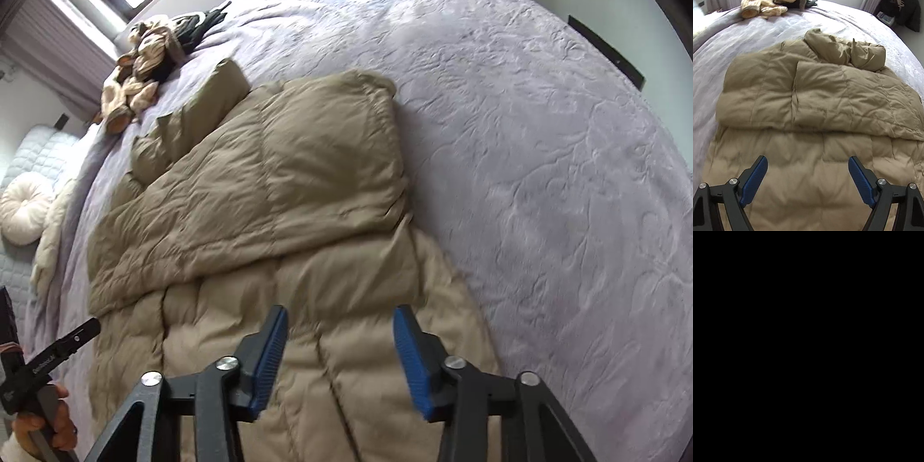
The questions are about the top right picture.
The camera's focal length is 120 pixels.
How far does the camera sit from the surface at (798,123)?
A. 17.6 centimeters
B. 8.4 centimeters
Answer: A
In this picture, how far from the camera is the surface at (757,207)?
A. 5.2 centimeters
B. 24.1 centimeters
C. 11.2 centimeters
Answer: C
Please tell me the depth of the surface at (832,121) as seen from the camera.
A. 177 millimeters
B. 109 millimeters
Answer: A
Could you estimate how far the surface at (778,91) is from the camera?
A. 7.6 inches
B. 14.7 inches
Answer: A
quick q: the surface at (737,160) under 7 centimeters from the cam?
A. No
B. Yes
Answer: A
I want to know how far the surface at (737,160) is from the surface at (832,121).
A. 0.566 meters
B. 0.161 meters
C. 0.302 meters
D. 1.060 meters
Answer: B
